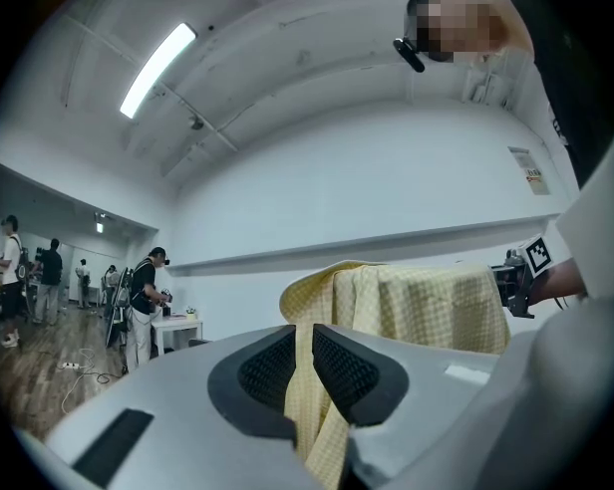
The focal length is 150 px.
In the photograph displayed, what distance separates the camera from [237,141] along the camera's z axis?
5.793 ft

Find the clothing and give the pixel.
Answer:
(428,305)

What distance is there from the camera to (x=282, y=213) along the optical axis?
1303 millimetres

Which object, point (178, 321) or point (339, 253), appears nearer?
point (339, 253)

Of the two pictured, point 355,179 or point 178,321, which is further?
point 178,321

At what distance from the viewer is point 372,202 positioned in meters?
1.02

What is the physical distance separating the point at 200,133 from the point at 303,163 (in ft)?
5.49

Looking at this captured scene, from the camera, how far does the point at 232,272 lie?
5.090 ft

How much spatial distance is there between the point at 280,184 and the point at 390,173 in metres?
0.97

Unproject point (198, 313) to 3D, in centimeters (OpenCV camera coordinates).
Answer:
(-146.9, 92.2, 168.0)

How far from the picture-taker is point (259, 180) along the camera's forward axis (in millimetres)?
1517

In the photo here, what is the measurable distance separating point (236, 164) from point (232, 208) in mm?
690

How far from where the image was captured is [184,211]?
2.12m

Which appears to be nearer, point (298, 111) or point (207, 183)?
point (298, 111)

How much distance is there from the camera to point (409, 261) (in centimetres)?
89.9

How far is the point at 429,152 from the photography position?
2.998ft

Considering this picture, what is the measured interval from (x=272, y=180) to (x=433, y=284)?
157.2 centimetres

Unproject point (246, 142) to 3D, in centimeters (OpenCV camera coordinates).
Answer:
(-84.3, -143.4, 179.8)
